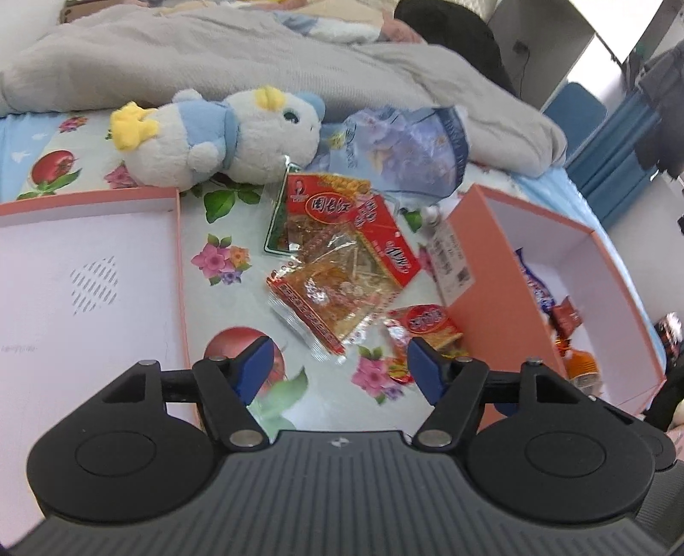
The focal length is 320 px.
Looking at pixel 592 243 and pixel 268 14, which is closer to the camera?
pixel 592 243

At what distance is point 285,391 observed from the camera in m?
0.251

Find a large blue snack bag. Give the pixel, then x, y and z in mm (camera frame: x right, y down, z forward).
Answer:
(402,149), at (80, -160, 406)

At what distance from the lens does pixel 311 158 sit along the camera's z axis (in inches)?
14.28

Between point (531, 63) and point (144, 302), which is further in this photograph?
point (531, 63)

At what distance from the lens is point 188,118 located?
0.896 feet

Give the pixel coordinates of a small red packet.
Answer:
[425,329]

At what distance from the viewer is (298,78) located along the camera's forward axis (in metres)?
0.430

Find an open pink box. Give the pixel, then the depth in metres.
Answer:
(504,274), 0.284 metres

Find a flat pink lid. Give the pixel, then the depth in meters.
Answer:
(85,278), 0.228 meters

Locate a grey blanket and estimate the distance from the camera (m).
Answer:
(257, 64), 0.425 m

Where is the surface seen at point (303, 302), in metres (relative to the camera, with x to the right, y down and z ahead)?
(-0.036, 0.032, 0.297)

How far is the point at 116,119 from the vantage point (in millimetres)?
218

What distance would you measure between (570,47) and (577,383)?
2.108 meters

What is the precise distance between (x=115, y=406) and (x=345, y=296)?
10.44 inches

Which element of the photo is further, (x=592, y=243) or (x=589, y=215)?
(x=589, y=215)

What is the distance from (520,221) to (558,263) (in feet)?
0.678

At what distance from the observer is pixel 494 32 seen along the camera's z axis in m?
1.499

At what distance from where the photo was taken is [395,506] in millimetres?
42

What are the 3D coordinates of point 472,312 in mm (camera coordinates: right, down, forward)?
(141, 48, 324)

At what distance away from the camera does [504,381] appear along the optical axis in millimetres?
86

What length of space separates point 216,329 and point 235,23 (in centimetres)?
63.6
